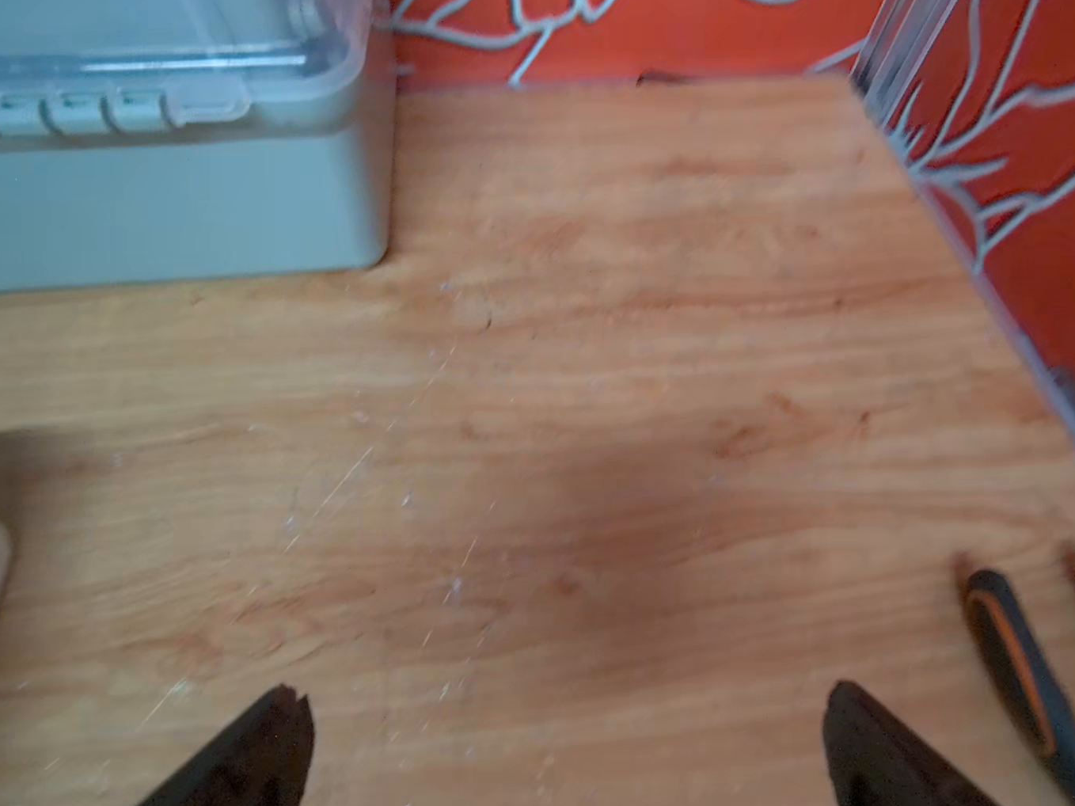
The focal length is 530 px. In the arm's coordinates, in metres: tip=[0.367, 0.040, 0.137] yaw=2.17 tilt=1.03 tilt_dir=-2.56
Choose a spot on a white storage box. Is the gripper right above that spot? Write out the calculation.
White storage box: at (90, 113)
Spot straight below the gripper: (552, 742)
Gap right in the image ≈ -0.174 m
Gap up in the image ≈ 0.177 m
Image right, in the arm's axes = (cos(yaw), sin(yaw)) = (cos(2.17), sin(2.17)) = (-0.564, 0.826)
Image up, in the arm's axes = (-sin(yaw), cos(yaw)) = (-0.826, -0.564)
Move = gap right × image right + gap up × image up = -0.174 × (-0.564, 0.826) + 0.177 × (-0.826, -0.564) = (-0.048, -0.244) m
Goal = tip + move = (0.367, 0.040) + (-0.048, -0.244) = (0.319, -0.204) m
Distance to move = √((-0.048)² + (-0.244)²) = 0.249 m
Lined up (within 0.02 m)? 0.249 ≥ 0.02, so no
